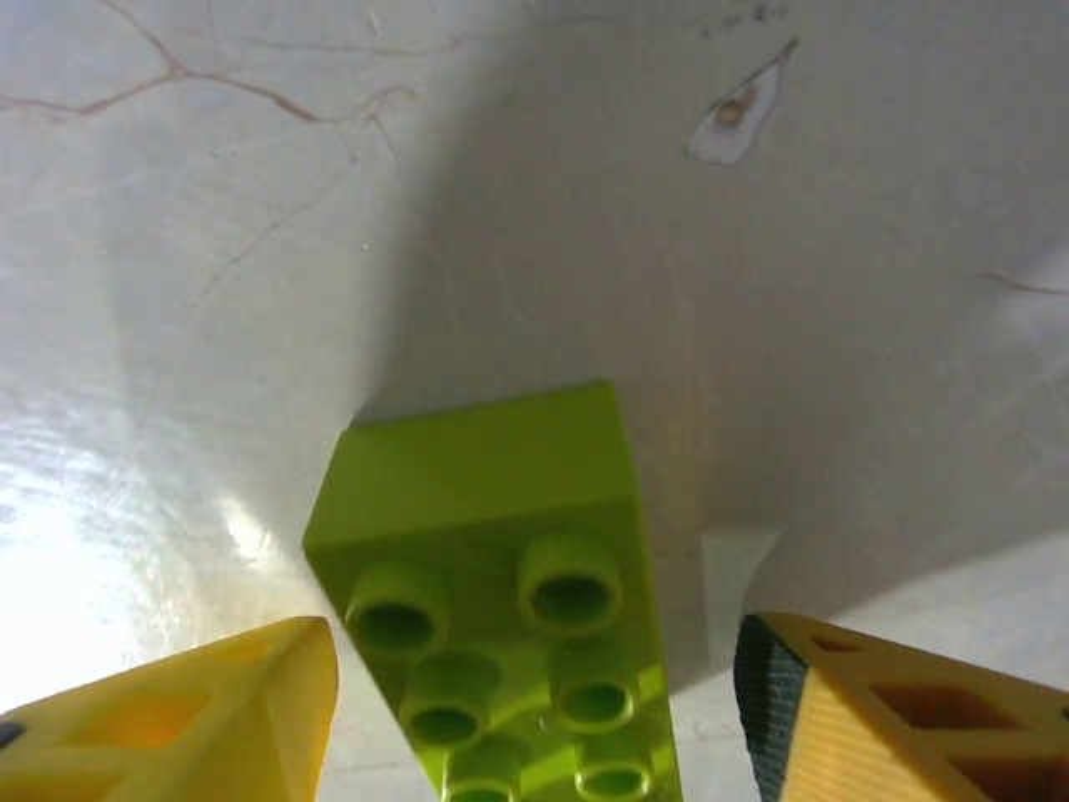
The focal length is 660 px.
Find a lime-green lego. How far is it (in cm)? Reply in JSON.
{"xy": [476, 542], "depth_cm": 5.9}
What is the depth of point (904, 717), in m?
0.072
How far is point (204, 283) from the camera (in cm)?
6.5
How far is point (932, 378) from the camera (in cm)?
7.3
